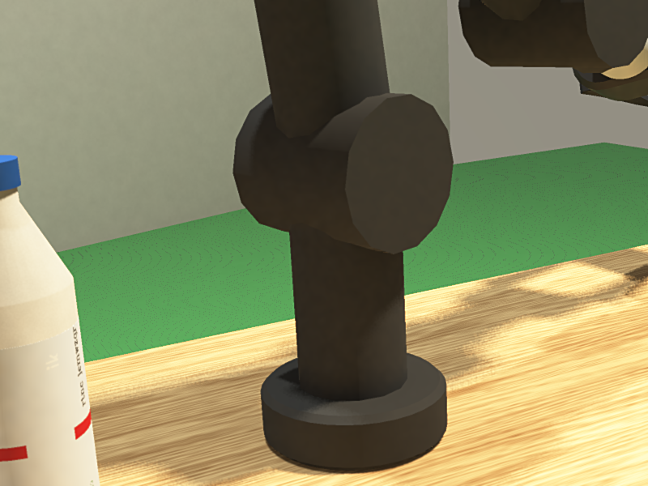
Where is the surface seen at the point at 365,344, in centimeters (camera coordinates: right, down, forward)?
(2.5, 6.0, 55.2)

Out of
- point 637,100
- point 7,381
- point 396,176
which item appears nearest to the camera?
point 7,381

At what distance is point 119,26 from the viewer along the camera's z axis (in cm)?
440.4

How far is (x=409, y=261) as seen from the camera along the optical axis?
12.724 feet

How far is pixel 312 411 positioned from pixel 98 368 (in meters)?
0.248

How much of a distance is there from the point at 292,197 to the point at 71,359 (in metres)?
0.155

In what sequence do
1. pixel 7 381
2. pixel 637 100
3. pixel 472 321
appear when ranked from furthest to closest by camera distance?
pixel 637 100
pixel 472 321
pixel 7 381

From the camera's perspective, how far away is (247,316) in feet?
10.835

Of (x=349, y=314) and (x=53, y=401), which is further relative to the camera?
(x=349, y=314)

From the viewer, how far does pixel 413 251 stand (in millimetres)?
4023

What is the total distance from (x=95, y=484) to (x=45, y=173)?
3.982 metres

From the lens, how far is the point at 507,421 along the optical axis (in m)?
0.600

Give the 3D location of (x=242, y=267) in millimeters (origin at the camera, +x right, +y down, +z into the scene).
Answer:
(-343, 104, 3923)

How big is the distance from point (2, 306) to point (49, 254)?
3.6 centimetres

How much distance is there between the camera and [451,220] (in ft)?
14.878

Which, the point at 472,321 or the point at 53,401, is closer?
the point at 53,401

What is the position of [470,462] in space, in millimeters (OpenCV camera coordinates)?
(86, 130, 550)

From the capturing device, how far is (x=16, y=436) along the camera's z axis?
437 millimetres

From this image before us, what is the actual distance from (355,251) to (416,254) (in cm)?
345.4

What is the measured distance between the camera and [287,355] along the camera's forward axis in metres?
0.734

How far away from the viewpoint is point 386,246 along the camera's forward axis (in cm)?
52.4

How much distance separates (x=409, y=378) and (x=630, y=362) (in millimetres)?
196

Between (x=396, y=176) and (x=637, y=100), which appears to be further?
(x=637, y=100)
